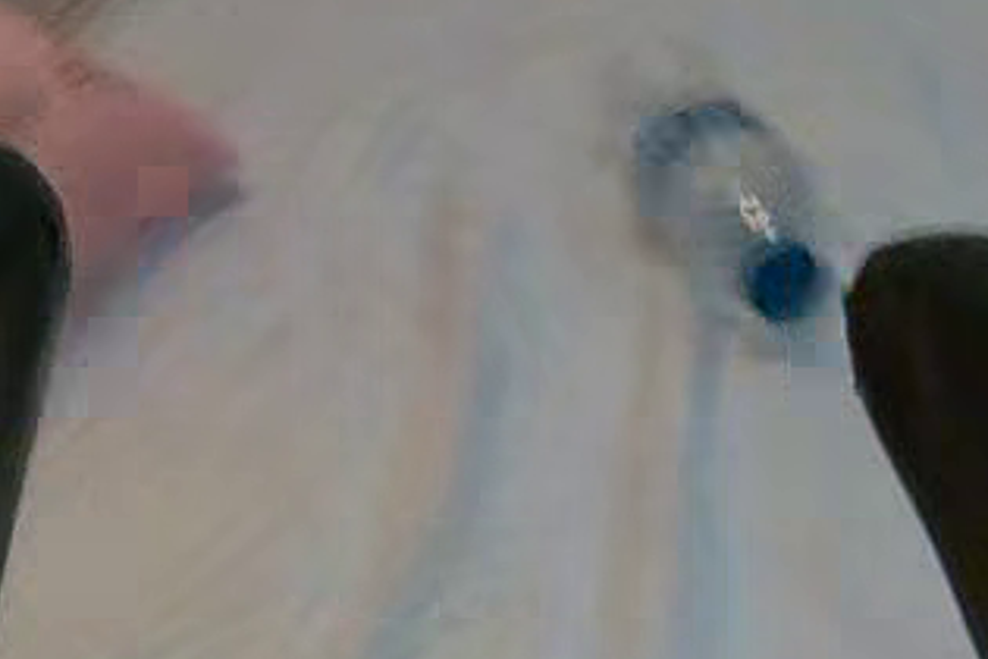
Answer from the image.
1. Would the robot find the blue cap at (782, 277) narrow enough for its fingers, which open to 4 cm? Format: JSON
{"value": true}
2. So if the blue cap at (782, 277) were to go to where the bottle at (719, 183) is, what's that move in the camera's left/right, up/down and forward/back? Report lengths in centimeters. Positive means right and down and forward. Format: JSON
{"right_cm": -1.1, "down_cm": -3.3, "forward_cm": 3.5}
